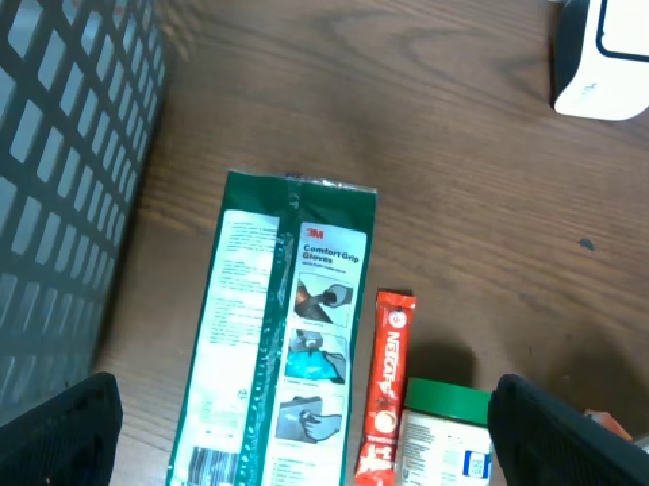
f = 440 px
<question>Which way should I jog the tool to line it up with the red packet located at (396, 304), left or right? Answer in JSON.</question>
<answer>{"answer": "right"}</answer>
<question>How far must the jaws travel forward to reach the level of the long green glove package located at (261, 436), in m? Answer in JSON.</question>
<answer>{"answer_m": 0.168}</answer>
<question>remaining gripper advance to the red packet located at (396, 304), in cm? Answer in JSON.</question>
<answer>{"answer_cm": 24.9}</answer>
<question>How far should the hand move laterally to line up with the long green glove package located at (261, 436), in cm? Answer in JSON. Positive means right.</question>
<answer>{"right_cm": -3.1}</answer>
